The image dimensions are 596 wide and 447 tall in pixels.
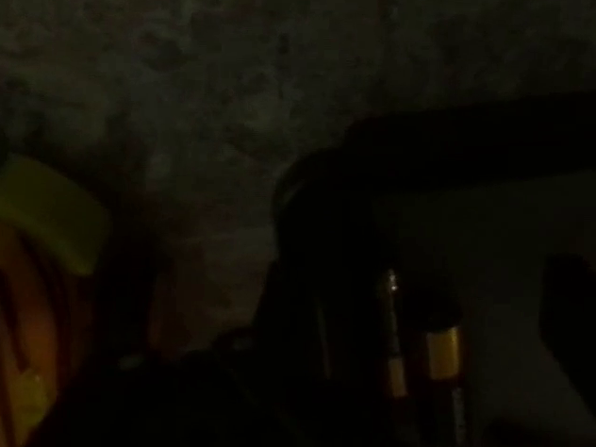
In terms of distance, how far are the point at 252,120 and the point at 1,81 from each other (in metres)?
0.056

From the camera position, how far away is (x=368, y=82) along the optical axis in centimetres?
15.0

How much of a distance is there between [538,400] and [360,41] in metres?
0.109

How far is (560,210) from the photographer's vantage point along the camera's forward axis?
15.8 centimetres

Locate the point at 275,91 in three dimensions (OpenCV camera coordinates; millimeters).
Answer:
(-5, -29, 152)

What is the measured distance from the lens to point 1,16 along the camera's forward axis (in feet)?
0.478

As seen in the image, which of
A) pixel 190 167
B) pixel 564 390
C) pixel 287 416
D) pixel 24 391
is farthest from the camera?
pixel 564 390

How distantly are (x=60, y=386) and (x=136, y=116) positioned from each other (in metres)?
0.061

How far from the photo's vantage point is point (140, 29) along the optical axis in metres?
0.146

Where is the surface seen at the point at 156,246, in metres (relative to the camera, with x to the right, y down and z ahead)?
(-0.036, 0.006, 0.175)

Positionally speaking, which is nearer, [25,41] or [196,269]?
[25,41]

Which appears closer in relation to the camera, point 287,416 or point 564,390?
point 287,416

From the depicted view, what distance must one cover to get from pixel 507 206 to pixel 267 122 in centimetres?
5.8

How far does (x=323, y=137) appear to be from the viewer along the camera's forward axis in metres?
0.157

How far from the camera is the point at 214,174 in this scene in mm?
164

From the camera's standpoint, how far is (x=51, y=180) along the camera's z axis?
15.1 cm

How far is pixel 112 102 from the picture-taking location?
0.155 metres

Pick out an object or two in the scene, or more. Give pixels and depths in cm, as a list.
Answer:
- tray (589,123): 13.4 cm
